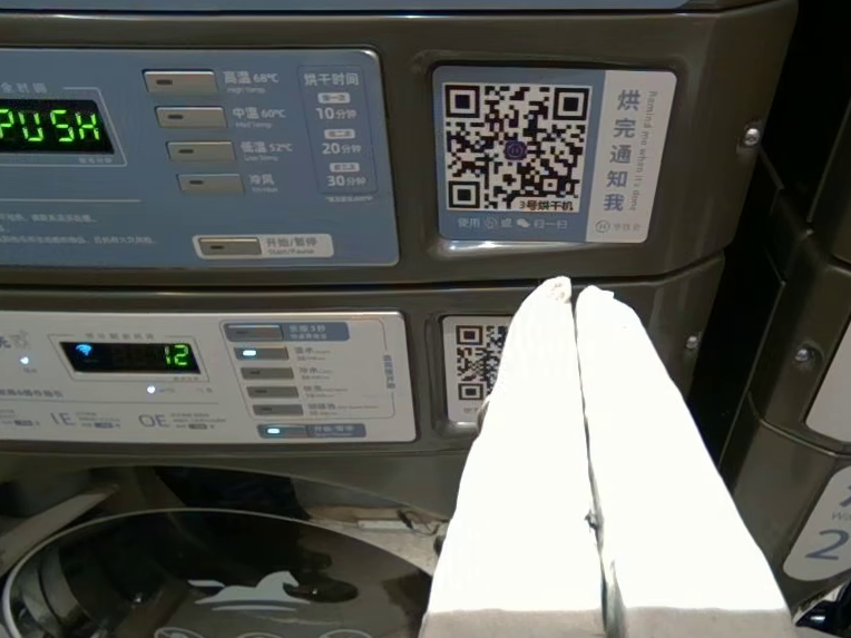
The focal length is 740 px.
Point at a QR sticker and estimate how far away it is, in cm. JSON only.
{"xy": [518, 125], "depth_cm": 31.3}
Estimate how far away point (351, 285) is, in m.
0.367
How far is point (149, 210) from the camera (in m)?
0.329
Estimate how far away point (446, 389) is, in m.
0.424
